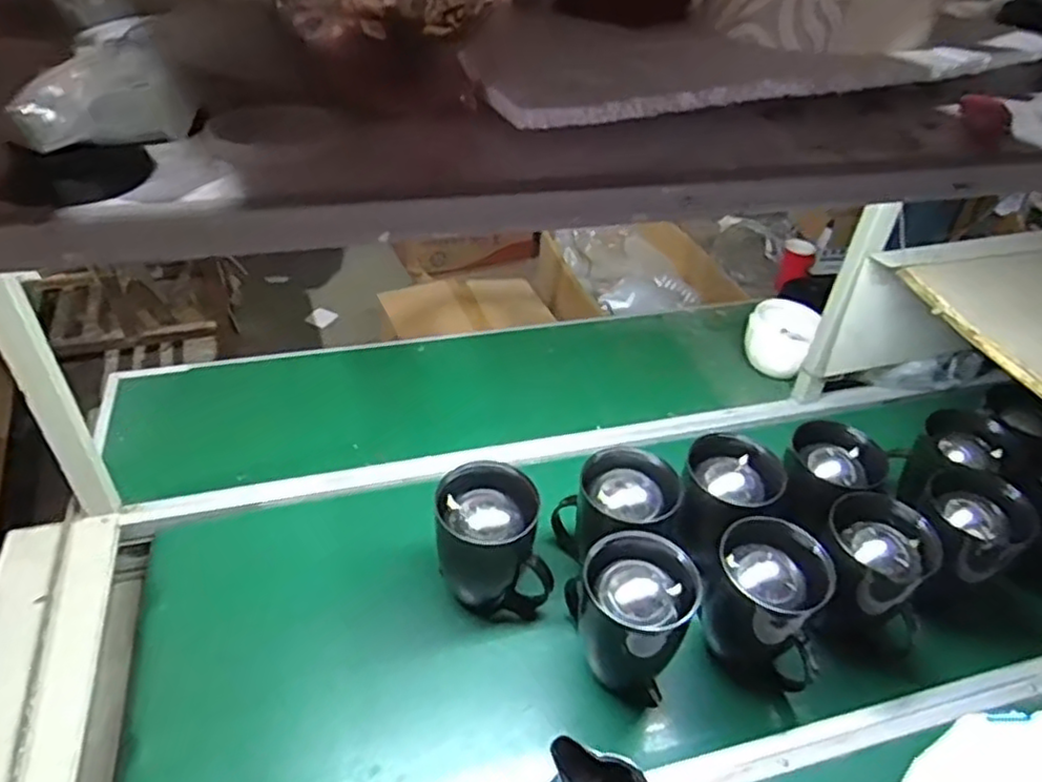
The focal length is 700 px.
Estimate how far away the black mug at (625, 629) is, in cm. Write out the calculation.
Endpoints: (661, 536), (600, 685)
Real size ≈ 19.3 cm
Size in the image = √((661 - 600)² + (685 - 536)²) = 161 px
Depth = focal length · real size / size in the image = 700 · 19.3 / 161 = 83.9 cm
